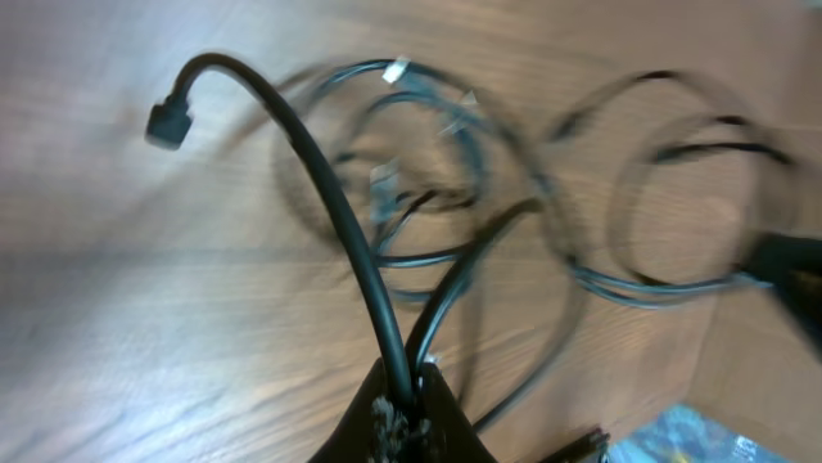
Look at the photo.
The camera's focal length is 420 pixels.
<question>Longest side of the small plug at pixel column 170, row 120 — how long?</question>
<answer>0.9 in</answer>
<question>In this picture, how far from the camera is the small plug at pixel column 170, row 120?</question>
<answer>7.4 in</answer>
